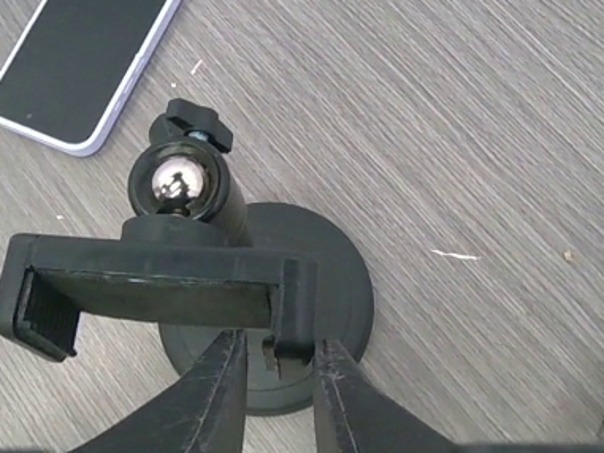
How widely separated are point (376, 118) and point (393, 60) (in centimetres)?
3.8

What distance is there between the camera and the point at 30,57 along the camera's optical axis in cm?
37.0

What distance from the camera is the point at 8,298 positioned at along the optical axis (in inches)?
5.38

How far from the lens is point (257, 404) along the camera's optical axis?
0.983ft

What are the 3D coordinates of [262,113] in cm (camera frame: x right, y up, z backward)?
(-2.3, 6.4, -36.2)

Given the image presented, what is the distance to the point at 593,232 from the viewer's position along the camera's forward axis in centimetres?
32.9

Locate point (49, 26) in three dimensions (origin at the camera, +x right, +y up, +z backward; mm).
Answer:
(-151, 119, -377)

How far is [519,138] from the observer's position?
348 mm

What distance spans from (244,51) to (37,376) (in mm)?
219

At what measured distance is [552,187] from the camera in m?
0.338

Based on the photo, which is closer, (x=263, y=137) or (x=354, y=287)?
(x=354, y=287)

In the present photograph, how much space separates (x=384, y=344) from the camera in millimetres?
316

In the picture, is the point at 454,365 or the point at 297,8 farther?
the point at 297,8

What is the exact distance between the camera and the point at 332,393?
102 millimetres

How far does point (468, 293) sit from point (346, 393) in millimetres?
234

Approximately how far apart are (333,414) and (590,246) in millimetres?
276

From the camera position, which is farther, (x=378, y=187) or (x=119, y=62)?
(x=119, y=62)

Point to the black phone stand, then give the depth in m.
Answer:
[159,287], 0.139 m
